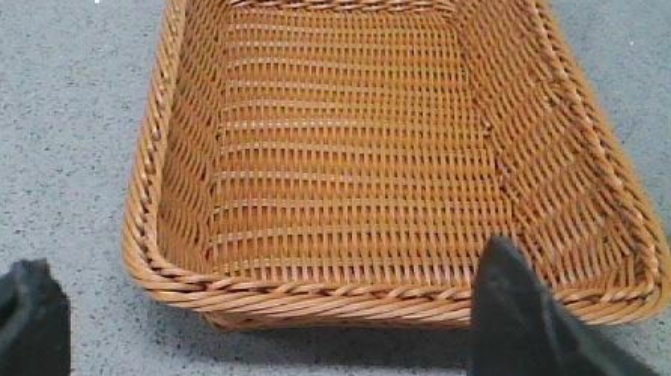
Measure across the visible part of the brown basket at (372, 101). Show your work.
Physical size ≈ 24.0 cm
Edges: (143, 123), (605, 123)
Size in pixels = 605 - 143 = 462 px
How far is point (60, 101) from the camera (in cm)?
47.1
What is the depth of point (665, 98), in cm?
52.3
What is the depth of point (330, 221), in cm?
39.6
